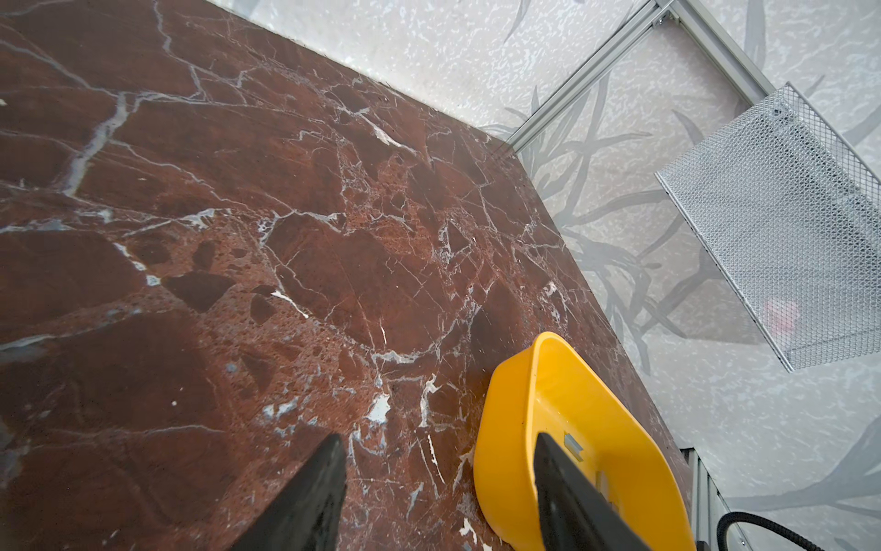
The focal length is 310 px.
quick check: the yellow plastic bowl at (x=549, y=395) left or right of the tool tip
right
Is the yellow plastic bowl still farther away than 10 cm along the line the tool tip is pointing? (Y/N)
Y
